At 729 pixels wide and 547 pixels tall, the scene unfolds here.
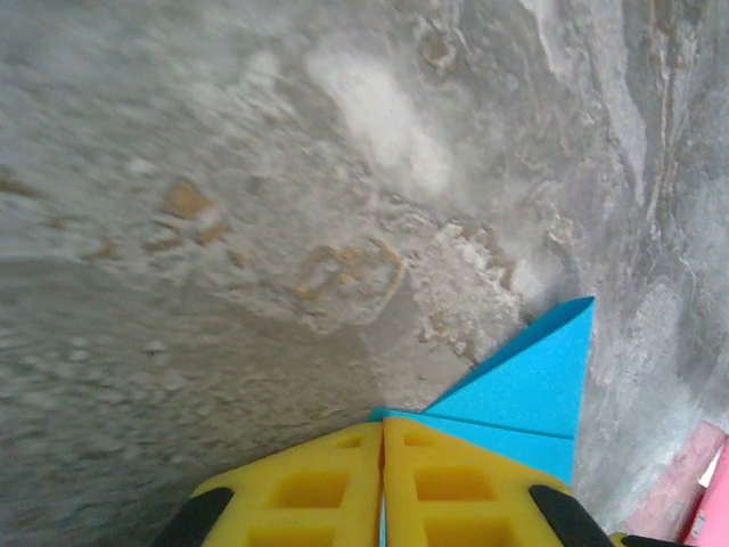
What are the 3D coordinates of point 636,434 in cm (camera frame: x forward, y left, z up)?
(21.5, -12.9, -7.8)

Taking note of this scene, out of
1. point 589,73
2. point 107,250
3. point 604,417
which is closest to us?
point 107,250

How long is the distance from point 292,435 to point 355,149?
1.96 inches

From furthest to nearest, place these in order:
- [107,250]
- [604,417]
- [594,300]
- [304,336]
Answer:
[604,417] → [594,300] → [304,336] → [107,250]

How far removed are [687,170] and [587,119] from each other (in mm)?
73

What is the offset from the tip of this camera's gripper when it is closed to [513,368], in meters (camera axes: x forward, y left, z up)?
(0.019, -0.035, 0.011)

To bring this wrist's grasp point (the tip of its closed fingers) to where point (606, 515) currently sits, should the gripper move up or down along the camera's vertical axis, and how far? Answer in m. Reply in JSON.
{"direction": "down", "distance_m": 0.091}

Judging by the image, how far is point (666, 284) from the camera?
17.2 centimetres

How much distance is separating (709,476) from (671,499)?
0.12 meters

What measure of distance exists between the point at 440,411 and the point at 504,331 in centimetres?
2.6

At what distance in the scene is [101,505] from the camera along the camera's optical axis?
61 mm

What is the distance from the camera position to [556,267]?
0.12 m

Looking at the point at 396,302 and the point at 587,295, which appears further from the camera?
the point at 587,295

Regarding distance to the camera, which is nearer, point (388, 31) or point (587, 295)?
point (388, 31)

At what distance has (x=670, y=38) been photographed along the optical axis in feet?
0.37

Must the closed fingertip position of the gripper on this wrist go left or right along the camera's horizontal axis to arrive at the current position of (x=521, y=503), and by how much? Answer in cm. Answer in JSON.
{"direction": "right", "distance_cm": 1.9}

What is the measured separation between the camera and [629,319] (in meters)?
0.16

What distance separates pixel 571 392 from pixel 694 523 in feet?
1.35

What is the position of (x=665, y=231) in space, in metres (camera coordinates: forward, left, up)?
(0.154, -0.103, 0.015)

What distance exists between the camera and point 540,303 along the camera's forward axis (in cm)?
11.6

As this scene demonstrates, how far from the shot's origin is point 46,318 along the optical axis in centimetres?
5.0

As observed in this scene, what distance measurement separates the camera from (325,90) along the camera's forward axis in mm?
62

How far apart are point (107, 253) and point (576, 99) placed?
0.10 m

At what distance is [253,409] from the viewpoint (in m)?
0.07

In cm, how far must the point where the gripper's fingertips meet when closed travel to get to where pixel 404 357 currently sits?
1.9

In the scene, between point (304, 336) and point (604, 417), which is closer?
point (304, 336)

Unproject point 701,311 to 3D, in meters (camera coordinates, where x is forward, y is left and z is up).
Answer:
(0.215, -0.161, -0.018)
